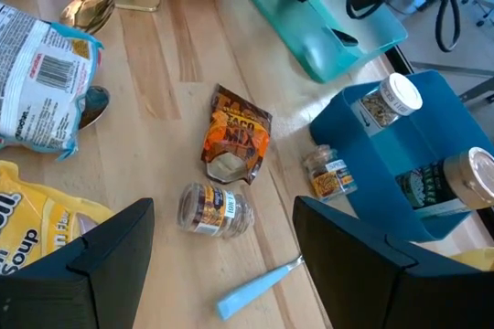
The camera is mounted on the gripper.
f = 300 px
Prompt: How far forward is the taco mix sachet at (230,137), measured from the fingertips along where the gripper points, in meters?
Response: 0.190 m more.

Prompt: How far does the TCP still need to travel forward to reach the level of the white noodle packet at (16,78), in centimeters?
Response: Looks like 11.4 cm.

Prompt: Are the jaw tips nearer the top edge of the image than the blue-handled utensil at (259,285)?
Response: Yes.

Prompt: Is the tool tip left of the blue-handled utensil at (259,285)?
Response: Yes

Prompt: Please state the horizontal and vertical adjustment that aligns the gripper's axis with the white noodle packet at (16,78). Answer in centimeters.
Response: The alignment correction needed for the white noodle packet at (16,78) in the tool frame is 13.9 cm to the left and 3.8 cm up.

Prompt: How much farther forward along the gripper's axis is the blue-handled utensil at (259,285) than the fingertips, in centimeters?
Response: Roughly 11.1 cm.

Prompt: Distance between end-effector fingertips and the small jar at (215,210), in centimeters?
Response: Something like 13.3 cm.

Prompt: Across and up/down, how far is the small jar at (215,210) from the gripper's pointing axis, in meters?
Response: To line the gripper up with the small jar at (215,210) in its own frame, it should move 0.001 m to the left and 0.065 m down.

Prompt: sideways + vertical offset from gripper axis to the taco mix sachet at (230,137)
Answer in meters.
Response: Aligning the claw with the taco mix sachet at (230,137) in the gripper's frame takes 0.017 m to the right and 0.026 m down.

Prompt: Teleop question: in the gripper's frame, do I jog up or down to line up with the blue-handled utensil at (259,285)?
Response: For pointing at the blue-handled utensil at (259,285), the required vertical shift in the end effector's frame is down.

